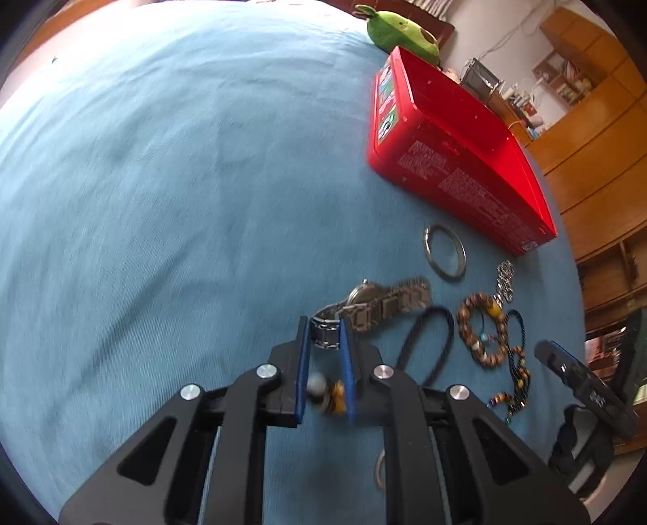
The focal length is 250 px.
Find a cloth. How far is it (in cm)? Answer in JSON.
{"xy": [192, 196], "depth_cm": 13.0}
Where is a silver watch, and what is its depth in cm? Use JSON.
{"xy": [371, 303], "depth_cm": 12.7}
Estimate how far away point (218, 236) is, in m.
0.129
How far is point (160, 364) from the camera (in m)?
0.097
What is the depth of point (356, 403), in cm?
6.3
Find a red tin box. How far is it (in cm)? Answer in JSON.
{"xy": [436, 143], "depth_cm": 14.9}
